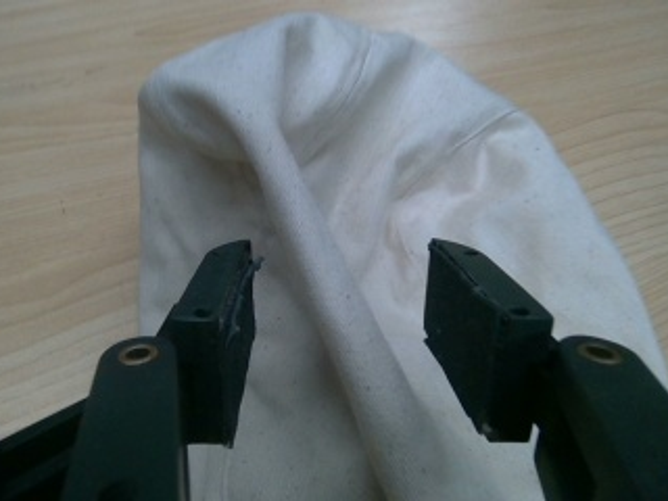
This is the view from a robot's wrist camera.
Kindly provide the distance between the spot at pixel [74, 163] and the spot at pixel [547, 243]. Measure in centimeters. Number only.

23.3

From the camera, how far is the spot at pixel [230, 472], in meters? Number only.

0.164

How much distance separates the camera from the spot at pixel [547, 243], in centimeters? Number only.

19.9

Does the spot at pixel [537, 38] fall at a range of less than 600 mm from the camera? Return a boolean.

True

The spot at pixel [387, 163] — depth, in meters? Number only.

0.208

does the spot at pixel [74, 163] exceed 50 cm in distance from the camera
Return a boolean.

False

